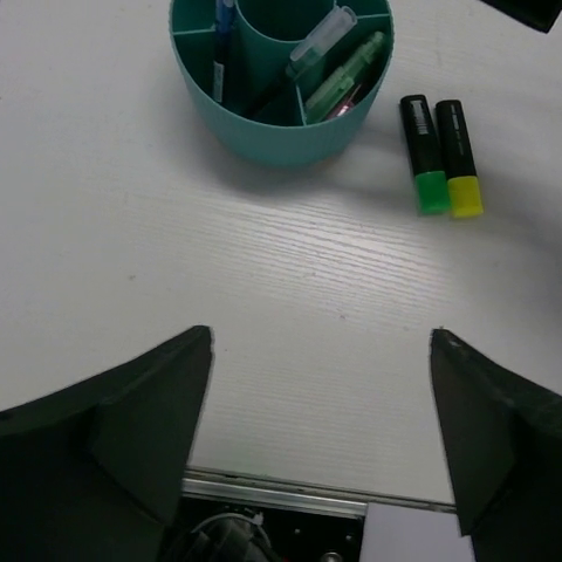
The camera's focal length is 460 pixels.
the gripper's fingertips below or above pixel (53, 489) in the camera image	above
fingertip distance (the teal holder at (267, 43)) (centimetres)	20.8
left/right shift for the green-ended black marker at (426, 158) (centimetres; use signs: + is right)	8.1
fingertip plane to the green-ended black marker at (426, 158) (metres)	0.247
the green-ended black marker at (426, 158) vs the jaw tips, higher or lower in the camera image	higher
